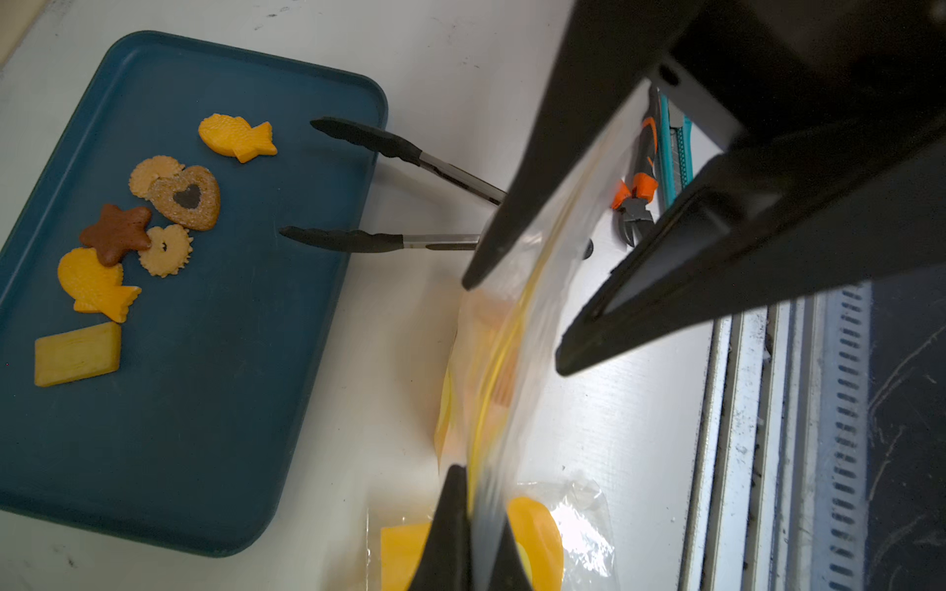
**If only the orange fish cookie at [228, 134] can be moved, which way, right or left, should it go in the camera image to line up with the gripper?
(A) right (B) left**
A

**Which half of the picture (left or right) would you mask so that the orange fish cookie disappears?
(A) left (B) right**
A

